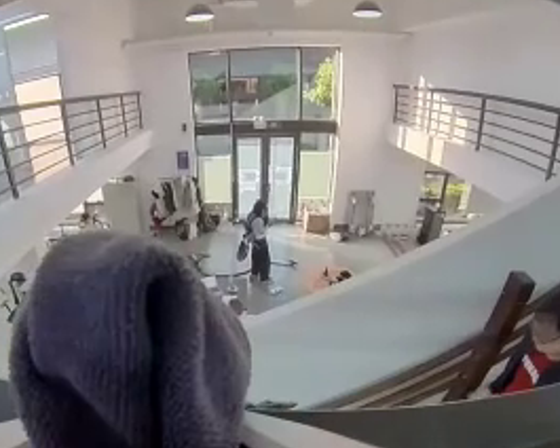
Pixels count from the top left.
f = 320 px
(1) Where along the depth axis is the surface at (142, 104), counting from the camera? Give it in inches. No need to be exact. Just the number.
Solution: 260
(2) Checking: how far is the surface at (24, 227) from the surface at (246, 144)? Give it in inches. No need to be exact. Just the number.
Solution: 231
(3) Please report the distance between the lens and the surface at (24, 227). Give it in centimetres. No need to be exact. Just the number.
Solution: 224
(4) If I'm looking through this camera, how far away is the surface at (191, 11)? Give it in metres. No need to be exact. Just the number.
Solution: 4.89
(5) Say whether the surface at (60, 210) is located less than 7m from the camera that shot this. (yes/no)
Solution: yes
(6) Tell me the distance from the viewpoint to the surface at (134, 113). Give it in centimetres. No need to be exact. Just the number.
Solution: 644
